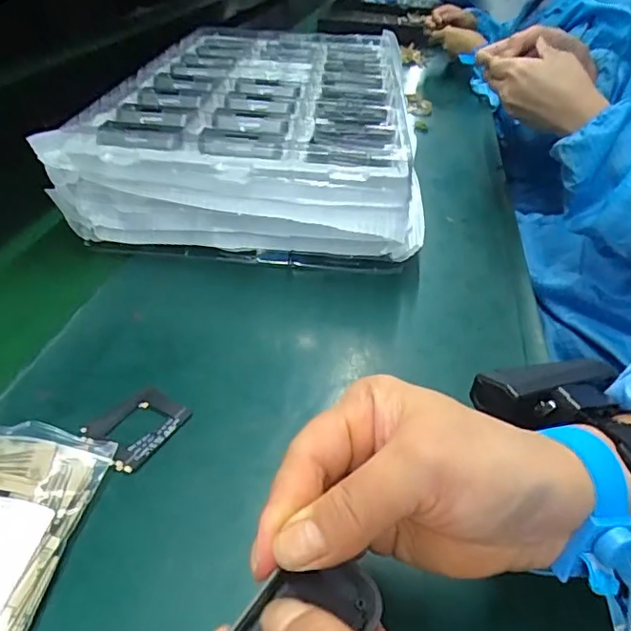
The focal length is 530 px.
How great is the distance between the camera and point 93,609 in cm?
24.2

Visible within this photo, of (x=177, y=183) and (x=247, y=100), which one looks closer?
(x=177, y=183)

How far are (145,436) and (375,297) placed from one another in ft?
0.752

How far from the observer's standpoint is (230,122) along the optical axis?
0.506 m

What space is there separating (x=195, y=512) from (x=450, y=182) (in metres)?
0.533

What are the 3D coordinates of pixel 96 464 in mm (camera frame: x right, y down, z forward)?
(-120, 82, 290)

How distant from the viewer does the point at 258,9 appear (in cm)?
173.2

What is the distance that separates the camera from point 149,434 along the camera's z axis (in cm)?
32.1

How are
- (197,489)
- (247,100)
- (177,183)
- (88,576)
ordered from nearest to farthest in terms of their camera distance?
(88,576) < (197,489) < (177,183) < (247,100)

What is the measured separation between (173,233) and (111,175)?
6.8cm

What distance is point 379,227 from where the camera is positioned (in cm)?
44.4

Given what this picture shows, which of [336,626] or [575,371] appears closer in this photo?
[336,626]

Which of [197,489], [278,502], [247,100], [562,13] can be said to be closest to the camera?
[278,502]

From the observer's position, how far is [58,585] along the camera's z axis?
0.246 meters

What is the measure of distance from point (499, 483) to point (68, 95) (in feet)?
4.409

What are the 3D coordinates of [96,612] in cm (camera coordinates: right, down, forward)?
(-10.0, 13.6, 24.2)

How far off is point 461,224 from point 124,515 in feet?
1.432

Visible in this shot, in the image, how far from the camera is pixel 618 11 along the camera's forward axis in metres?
0.850

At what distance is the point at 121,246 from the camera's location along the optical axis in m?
0.482

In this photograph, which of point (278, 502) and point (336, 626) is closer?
point (336, 626)

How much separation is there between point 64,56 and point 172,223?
0.920 m

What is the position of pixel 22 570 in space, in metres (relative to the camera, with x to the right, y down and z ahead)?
(-0.132, 0.115, 0.239)

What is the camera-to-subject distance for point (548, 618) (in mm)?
248
